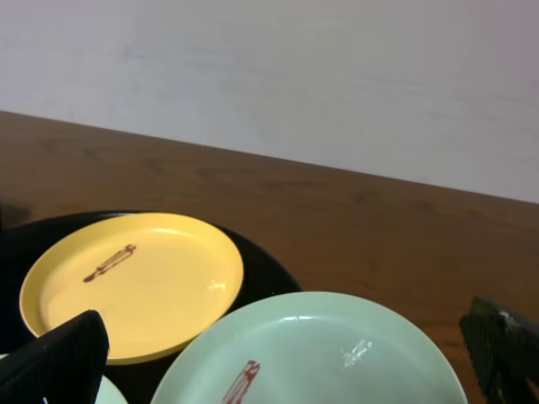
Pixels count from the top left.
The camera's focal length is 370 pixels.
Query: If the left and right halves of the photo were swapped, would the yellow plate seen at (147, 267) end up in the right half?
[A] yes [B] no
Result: A
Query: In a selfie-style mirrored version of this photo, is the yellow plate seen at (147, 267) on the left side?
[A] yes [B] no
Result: B
